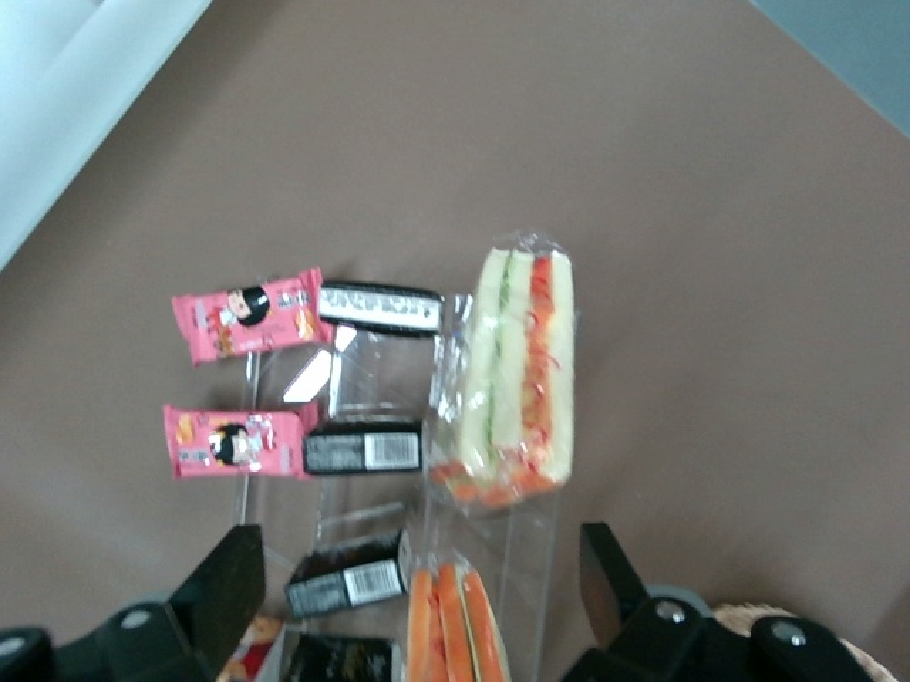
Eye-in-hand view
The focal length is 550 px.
<question>How far apart sideways are the gripper tips and the pink packet at pixel [232, 323], and in what direction (metres)? Answer in a sentence.</question>
<answer>I'd say 0.163 metres left.</answer>
<question>what is distance of the pink packet at pixel [232, 323] to the camera
[metres] Tell me briefly.</question>
<answer>Estimated at 0.410 metres.</answer>
<question>As viewed from the wrist camera, by how much is the pink packet at pixel [232, 323] above or below the gripper's line (metres)? Tell me briefly.</question>
<answer>0.034 metres up in the wrist view.</answer>
